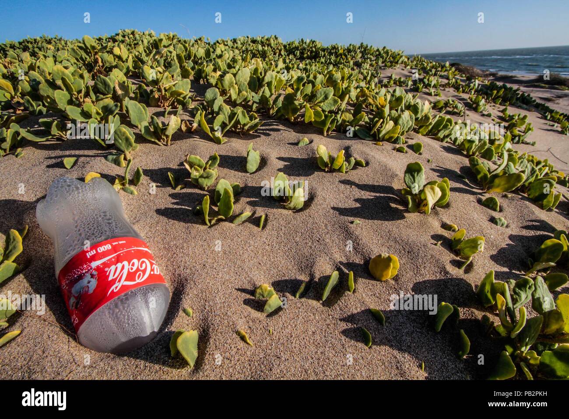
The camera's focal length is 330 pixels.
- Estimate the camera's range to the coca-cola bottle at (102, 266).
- approx. 23.5 centimeters
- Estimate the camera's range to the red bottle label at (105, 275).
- approx. 23.2 centimeters
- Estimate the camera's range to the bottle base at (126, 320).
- approx. 23.2 centimeters
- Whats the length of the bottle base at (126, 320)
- approx. 7.1 centimeters
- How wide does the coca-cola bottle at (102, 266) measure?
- approx. 7.1 centimeters
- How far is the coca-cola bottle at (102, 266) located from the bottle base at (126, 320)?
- approx. 4.2 centimeters
